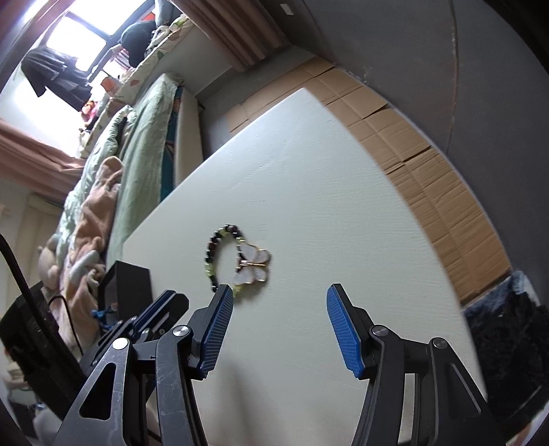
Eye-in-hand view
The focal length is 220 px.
| 3D distance between the spot at pixel (291, 360) and the spot at pixel (124, 83) | 191.4 cm |
| viewer distance to the spot at pixel (392, 136) | 62.3 cm |
| the spot at pixel (124, 83) camera range | 108.5 cm |
| the spot at pixel (420, 231) to the spot at pixel (377, 90) dist | 85.2 cm |
| sensor-to-spot at pixel (291, 360) distance | 14.3 cm |
